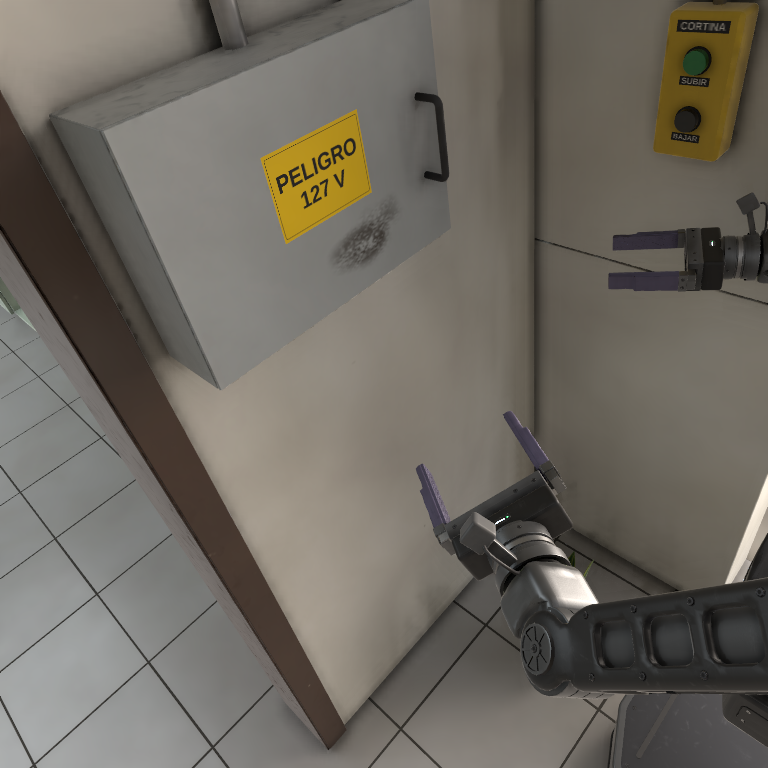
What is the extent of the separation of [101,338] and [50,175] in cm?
17.8

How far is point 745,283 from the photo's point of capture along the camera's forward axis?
1.06m

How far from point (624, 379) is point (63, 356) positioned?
43.76 inches

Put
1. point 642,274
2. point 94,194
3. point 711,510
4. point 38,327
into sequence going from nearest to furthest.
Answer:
point 94,194, point 38,327, point 642,274, point 711,510

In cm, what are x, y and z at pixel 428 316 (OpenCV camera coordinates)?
(8.3, -12.5, 115.2)

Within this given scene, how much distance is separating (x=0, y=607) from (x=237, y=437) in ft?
5.28

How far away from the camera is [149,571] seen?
2.01 metres

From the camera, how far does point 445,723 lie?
1.53 metres

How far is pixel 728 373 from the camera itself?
1.18 metres

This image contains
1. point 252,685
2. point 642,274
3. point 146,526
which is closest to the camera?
point 642,274

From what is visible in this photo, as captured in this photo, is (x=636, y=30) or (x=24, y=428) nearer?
(x=636, y=30)

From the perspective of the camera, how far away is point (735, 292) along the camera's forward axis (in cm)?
107.9

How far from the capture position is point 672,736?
121.5cm

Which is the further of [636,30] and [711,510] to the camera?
[711,510]

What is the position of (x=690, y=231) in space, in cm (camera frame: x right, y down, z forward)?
(47.5, -23.6, 96.1)

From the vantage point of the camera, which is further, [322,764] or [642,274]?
[322,764]

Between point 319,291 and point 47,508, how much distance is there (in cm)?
199.6

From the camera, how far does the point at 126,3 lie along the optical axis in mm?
599

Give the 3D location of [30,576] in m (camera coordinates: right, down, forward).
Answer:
(-1.178, 0.642, 2.068)

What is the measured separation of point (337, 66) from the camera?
2.165 ft

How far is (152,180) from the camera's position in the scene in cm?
56.4

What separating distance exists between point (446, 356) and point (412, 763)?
987 millimetres

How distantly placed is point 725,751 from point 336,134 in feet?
4.27
